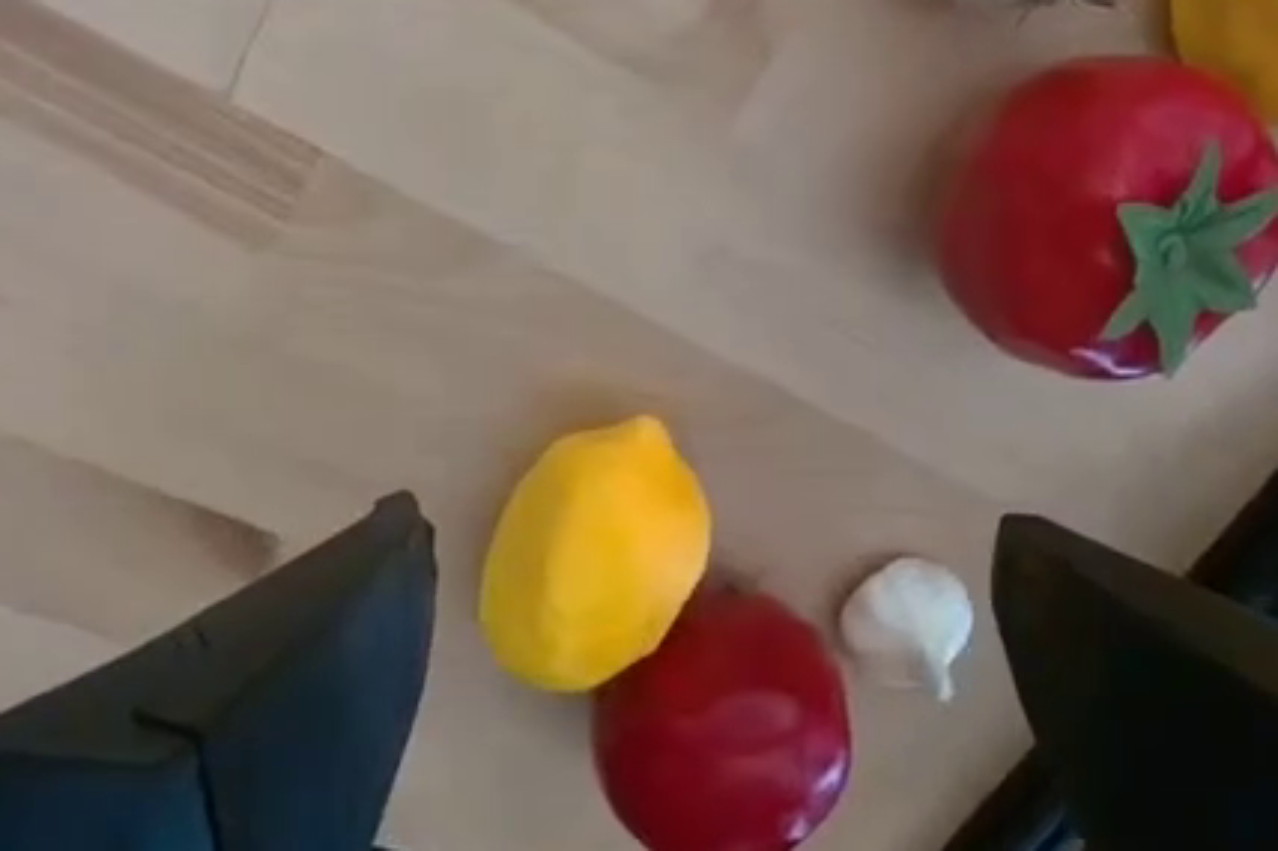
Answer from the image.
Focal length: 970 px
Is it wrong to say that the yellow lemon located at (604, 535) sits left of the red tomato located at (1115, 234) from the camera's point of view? no
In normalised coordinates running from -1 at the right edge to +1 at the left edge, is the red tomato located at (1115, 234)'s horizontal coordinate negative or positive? negative
